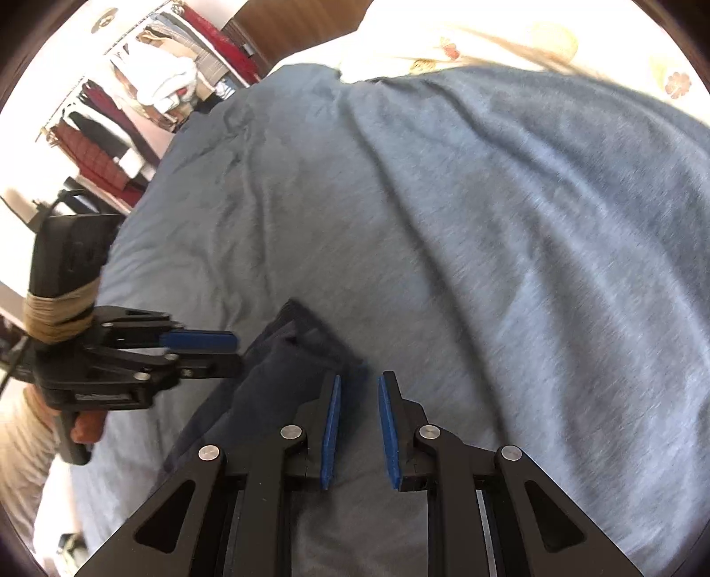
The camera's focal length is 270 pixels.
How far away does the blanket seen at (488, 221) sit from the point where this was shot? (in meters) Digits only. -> 0.140
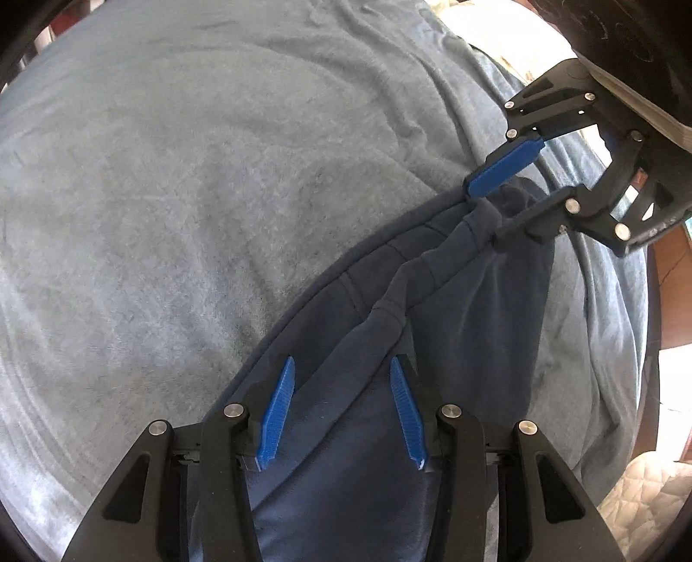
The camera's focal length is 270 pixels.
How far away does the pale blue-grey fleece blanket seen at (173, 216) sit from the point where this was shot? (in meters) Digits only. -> 0.134
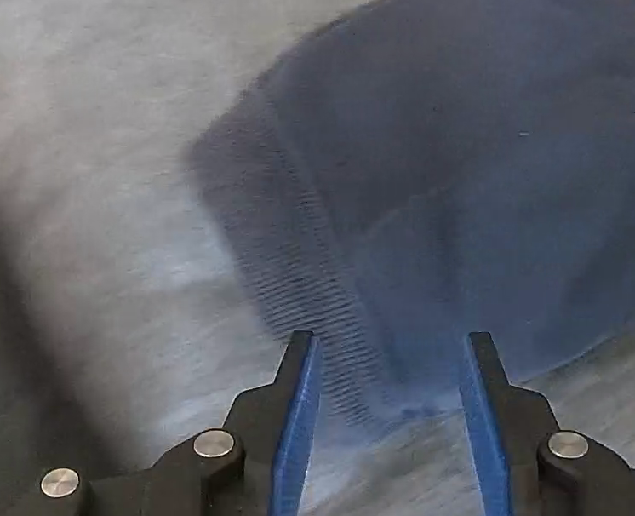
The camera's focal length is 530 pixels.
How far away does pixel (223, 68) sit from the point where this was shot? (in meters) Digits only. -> 0.225
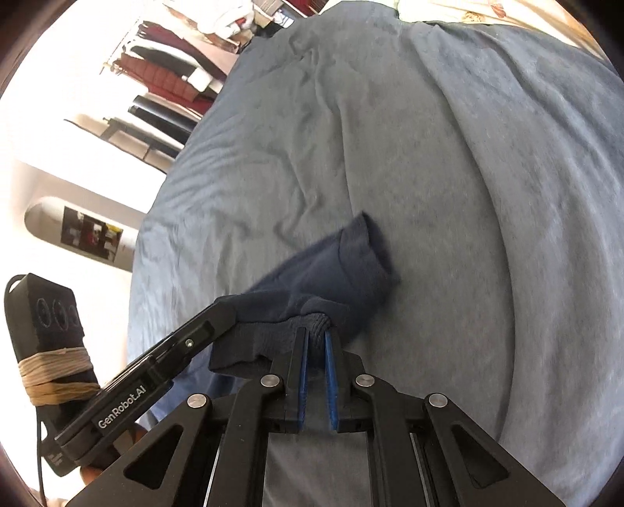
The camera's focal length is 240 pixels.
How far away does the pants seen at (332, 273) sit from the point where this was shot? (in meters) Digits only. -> 0.174
